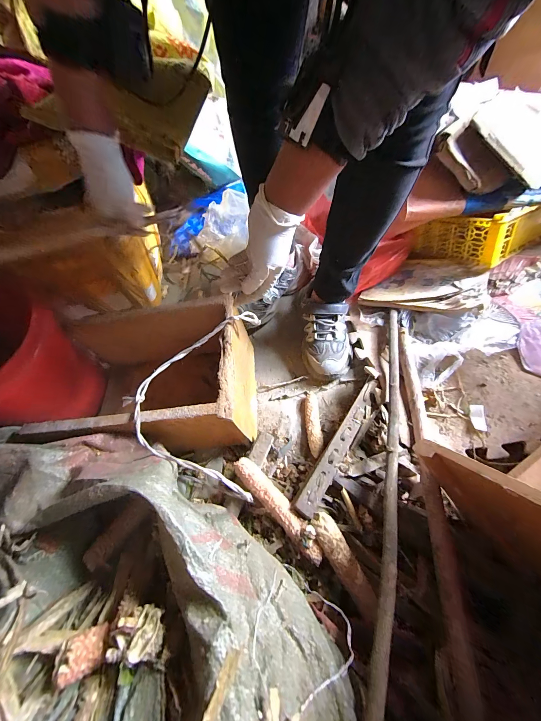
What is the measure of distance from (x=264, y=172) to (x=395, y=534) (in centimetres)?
59.5

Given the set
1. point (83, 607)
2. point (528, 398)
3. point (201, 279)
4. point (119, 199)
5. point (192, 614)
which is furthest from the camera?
point (201, 279)

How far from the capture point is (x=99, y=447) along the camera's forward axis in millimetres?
411

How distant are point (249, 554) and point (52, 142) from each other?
0.637 m

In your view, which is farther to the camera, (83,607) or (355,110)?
(83,607)

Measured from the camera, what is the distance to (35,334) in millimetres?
441

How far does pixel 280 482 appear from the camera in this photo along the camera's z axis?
0.504 metres

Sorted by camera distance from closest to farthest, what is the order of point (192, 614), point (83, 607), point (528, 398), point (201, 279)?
point (192, 614) → point (83, 607) → point (528, 398) → point (201, 279)

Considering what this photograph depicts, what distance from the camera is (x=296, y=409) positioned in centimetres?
59.3

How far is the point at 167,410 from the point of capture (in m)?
0.407

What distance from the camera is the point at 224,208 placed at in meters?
0.727

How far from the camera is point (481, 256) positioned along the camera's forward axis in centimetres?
63.7

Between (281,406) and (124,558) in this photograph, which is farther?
(281,406)

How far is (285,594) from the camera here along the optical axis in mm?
313

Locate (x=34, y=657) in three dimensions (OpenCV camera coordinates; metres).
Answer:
(-0.210, 0.265, 0.254)

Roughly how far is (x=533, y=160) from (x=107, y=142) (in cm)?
115.6

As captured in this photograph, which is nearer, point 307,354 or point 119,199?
point 119,199

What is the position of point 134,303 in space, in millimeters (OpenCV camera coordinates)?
(-324, -135, 680)

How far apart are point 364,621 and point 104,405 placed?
1.931ft

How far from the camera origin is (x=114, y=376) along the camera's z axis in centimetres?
62.8

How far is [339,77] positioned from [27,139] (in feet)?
1.505

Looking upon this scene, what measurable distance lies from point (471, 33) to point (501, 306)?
1.710 feet

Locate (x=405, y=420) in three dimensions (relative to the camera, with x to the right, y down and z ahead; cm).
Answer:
(24.6, 10.8, 51.9)
